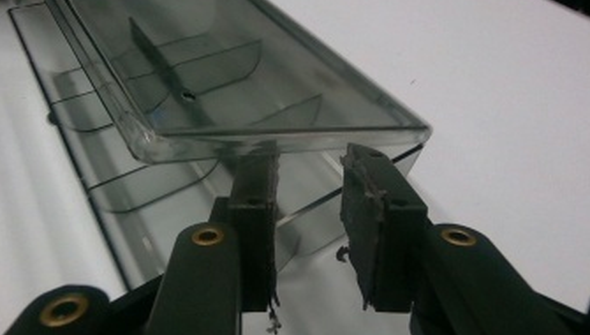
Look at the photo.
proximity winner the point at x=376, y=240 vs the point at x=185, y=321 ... The point at x=185, y=321.
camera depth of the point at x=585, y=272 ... 18.1 cm.
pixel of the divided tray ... x=164, y=187
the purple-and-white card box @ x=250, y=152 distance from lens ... Not in the image.
